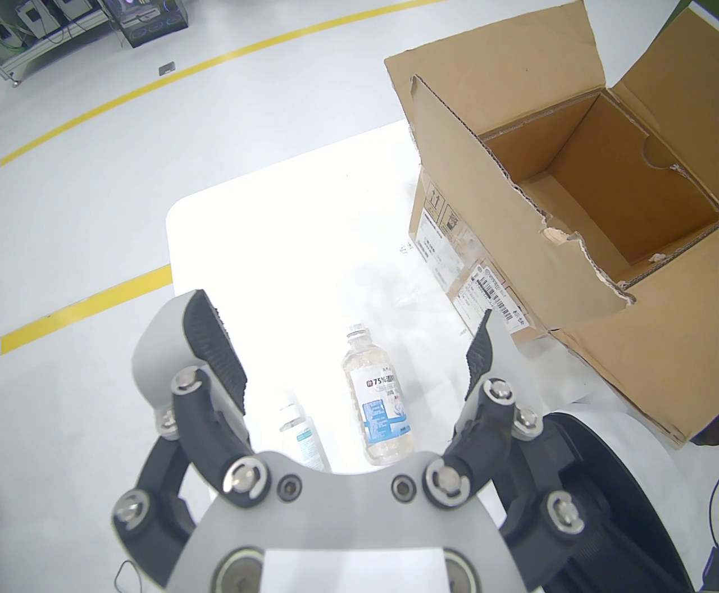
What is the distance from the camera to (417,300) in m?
0.43

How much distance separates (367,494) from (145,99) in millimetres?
2635

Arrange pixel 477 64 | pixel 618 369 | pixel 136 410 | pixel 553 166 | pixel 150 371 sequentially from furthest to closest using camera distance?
1. pixel 136 410
2. pixel 553 166
3. pixel 477 64
4. pixel 618 369
5. pixel 150 371

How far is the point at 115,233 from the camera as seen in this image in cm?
132.6

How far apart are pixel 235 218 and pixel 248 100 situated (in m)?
1.62

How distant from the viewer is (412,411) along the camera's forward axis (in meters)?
0.38

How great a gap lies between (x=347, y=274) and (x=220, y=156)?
1456 mm

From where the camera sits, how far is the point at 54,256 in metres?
1.33

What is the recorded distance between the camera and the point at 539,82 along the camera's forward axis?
31.5 cm

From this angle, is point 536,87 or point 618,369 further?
point 536,87

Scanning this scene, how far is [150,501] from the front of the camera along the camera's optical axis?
2.61 inches

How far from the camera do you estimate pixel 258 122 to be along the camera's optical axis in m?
1.55

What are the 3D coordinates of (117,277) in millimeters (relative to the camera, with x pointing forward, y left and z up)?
(1220, 1099, 108)

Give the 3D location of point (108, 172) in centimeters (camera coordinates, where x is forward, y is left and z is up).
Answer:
(151.5, 144.6, 76.4)

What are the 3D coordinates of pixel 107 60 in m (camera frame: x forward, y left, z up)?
(1.913, 1.952, 1.934)

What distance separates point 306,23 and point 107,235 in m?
2.07

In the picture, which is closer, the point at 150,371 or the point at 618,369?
the point at 150,371

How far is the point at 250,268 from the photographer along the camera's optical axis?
475 millimetres

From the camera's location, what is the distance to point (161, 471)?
0.07m

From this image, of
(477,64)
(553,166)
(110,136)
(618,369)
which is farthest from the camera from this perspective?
(110,136)

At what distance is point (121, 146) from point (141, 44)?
1305 mm

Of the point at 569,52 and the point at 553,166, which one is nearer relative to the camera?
the point at 569,52

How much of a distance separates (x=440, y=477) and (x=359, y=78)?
82.60 inches
